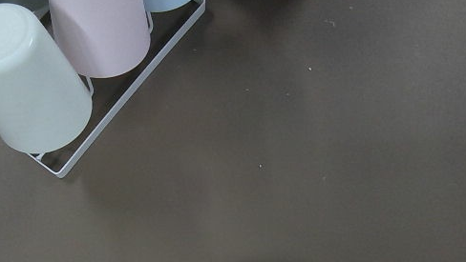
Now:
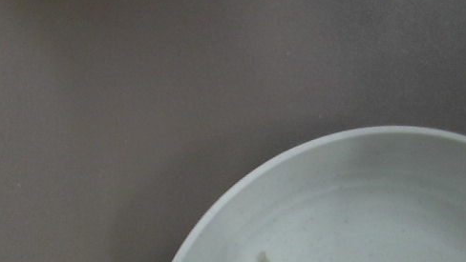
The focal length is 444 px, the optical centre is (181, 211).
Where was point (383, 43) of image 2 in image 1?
[270, 230]
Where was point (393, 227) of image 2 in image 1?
out of view
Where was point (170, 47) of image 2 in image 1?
[163, 229]
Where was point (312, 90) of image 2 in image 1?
[231, 253]
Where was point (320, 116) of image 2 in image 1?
out of view
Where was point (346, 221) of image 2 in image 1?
out of view
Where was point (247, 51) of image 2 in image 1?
[201, 232]
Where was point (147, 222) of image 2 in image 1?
out of view
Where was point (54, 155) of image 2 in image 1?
out of view
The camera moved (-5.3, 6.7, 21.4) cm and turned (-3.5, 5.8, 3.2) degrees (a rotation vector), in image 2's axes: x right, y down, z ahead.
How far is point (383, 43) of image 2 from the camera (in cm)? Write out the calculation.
In image 1: (270, 230)
Lens distortion: small
Corrected for the turn = (270, 230) rotated by (3.5, -5.8, -3.2) degrees = (224, 199)
Parallax in x = 224 - 383 = -159 px
Pixels from centre = 224 - 181 = 43 px
Depth = (focal length * move right - pixels from centre * move ahead) / parallax = (444 * (-5.3) - 43 * 21.4) / (-159) = (-2353.2 - 920.2) / (-159) = -3273.4 / (-159) = 20.6 cm
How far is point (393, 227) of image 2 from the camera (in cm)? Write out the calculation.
In image 1: out of view, so can't triangulate
Depth ~ 19.0 cm
